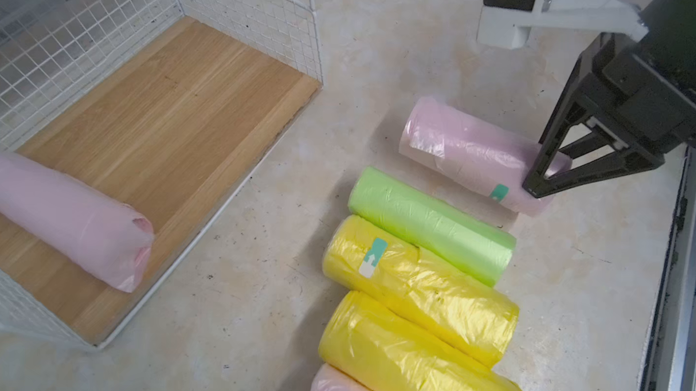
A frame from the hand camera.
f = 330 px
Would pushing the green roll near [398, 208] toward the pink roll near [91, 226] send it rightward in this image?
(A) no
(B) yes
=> (A) no
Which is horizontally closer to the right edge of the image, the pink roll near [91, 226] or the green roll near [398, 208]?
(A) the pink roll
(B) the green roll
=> (B) the green roll
